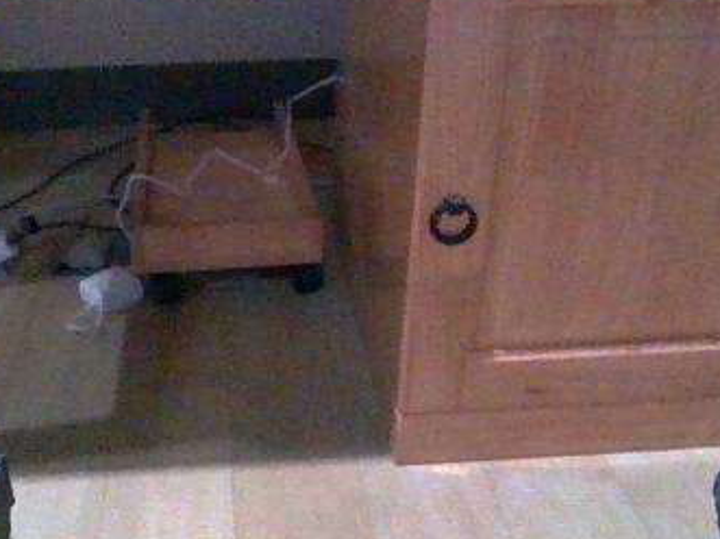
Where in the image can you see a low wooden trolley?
[225,214]

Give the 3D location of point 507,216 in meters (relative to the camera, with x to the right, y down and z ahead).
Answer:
(0.128, -0.046, 0.776)

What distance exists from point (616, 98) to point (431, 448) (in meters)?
0.382

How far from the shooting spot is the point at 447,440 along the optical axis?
0.884 meters

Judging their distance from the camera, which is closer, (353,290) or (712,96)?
(712,96)

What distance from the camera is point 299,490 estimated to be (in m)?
0.859

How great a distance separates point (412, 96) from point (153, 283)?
0.577m

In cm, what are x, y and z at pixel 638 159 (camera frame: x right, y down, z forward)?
(23.7, -9.4, 76.6)

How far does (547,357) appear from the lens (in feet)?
2.781

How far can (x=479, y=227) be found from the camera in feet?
2.547

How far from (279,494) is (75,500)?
0.203 meters

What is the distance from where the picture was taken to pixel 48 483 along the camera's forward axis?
85.0 centimetres

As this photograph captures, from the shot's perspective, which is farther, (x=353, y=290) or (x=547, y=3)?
(x=353, y=290)

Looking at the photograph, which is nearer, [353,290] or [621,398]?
[621,398]

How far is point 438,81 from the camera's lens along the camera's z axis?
709mm

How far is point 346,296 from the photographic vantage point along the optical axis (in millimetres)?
1173

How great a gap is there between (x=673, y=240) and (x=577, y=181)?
0.114 meters

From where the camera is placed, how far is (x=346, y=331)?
110.1cm
